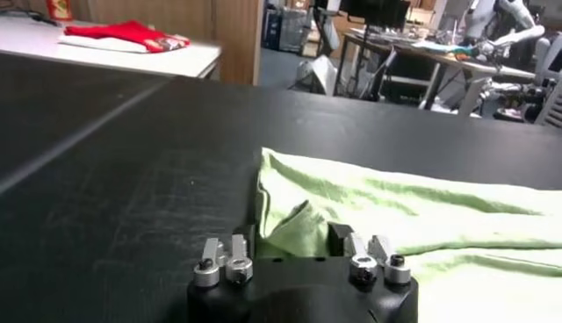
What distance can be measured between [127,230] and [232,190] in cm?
9.5

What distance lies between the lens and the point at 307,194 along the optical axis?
279mm

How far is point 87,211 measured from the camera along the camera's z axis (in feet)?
0.729

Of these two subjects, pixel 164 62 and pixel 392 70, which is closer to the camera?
pixel 164 62

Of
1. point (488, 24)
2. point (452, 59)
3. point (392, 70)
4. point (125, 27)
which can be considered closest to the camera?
point (125, 27)

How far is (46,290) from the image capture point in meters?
0.163

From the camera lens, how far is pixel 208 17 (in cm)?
128.7

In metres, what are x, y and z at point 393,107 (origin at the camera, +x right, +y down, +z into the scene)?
(0.231, -0.114, 0.593)

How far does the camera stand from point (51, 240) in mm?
193

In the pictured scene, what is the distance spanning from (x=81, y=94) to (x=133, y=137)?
17.4 cm

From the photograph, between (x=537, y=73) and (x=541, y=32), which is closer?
(x=537, y=73)

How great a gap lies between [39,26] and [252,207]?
0.981 meters

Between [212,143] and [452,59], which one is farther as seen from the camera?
[452,59]

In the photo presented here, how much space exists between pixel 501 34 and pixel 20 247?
10.760 ft

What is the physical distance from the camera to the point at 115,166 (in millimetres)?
280

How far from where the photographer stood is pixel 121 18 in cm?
119.0

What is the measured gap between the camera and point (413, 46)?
1923 millimetres

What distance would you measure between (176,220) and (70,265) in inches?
2.79

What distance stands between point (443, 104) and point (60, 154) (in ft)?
10.655

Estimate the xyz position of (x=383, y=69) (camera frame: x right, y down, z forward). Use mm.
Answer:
(742, -678, 2100)

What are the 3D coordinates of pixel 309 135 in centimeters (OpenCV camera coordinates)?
(4.0, -3.9, 41.3)

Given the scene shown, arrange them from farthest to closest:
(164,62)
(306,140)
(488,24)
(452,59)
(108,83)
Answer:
(488,24) → (452,59) → (164,62) → (108,83) → (306,140)

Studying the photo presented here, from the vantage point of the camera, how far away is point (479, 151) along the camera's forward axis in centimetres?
45.2
